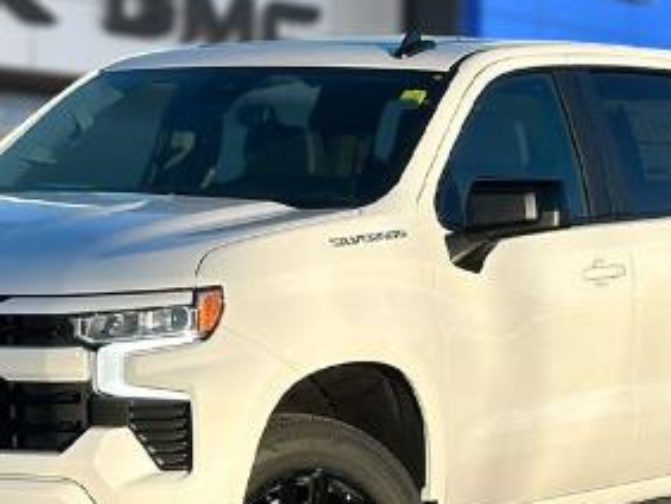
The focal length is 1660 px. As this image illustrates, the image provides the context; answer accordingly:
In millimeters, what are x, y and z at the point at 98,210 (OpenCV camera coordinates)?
(-685, -121, 4792)

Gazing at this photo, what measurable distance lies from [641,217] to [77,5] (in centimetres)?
1841

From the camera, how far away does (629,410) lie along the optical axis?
5570mm

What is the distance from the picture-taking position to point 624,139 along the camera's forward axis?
19.6 ft

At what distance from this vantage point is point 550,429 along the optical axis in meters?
5.28

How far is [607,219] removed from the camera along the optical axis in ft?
18.6

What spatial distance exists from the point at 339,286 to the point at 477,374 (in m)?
0.63

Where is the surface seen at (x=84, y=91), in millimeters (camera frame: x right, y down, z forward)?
(-941, -602, 6189)

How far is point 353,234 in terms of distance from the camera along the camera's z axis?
4.74 meters

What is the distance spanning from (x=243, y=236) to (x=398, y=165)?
0.84 metres

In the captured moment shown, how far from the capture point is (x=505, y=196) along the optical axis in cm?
499

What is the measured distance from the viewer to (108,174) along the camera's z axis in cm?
554

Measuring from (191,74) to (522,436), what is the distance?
1828mm

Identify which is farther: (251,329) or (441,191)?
(441,191)

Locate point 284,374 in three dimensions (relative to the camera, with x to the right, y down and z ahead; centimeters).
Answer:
(-14, 33, 445)

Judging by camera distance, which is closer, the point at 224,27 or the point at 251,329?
the point at 251,329

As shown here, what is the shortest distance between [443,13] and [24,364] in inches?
972

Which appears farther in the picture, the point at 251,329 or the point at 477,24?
the point at 477,24

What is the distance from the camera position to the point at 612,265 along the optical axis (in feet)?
18.1

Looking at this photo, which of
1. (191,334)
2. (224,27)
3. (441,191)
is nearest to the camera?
(191,334)

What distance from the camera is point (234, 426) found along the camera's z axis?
4.33 metres

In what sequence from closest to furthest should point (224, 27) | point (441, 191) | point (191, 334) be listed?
point (191, 334), point (441, 191), point (224, 27)

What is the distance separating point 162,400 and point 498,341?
128cm
